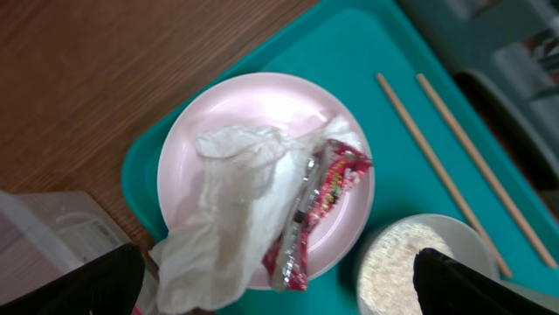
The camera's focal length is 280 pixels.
### Right or left: which way to slide the gripper toward the napkin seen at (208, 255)?
Pretty sure it's left.

### How far to go forward till I'm level with the napkin?
Estimated 9.6 cm.

### Next target the plate seen at (263, 99): what gripper-frame move gets the fingertips there?
Travel 1.6 cm left, 0.9 cm up and 17.7 cm forward.

